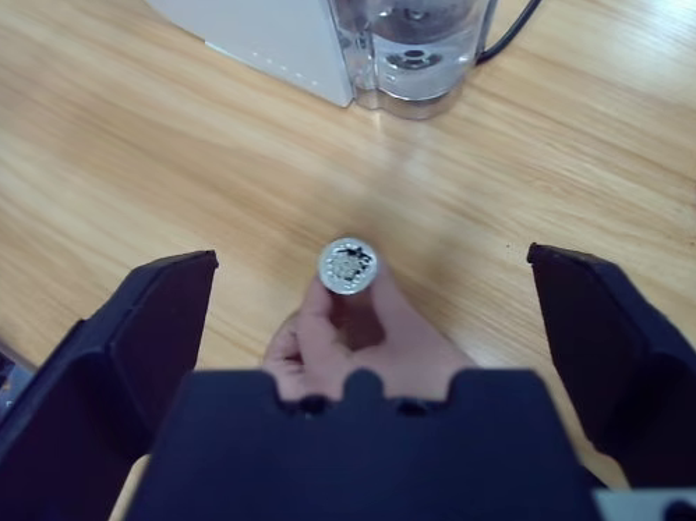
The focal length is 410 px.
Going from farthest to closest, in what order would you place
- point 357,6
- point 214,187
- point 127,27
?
1. point 127,27
2. point 214,187
3. point 357,6

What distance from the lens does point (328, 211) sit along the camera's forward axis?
286mm

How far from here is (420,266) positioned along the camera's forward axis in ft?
0.888

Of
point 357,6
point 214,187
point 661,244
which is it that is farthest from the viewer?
point 214,187

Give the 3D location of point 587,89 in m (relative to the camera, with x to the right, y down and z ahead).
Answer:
(0.159, -0.113, 0.272)

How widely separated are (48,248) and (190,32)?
0.638 feet

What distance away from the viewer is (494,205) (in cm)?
27.0

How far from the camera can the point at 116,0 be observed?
0.340m

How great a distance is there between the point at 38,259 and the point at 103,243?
0.054 metres

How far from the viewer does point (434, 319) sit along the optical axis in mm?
264

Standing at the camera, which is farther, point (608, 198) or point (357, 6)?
point (608, 198)

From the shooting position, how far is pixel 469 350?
25.8 centimetres

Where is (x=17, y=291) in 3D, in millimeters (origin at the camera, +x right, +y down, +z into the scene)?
(-244, 23, 311)

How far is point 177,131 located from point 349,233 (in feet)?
0.495

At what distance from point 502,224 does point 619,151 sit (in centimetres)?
8.9

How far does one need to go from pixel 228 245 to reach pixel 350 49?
0.488ft

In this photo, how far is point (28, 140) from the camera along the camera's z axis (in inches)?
13.01

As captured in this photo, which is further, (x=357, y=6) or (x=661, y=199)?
(x=661, y=199)

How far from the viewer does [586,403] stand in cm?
8.9

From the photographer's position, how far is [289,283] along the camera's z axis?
0.282 m

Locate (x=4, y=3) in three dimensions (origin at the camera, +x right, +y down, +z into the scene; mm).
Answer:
(-292, -219, 357)

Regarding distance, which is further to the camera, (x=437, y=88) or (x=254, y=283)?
(x=254, y=283)

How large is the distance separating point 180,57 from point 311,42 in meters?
0.142
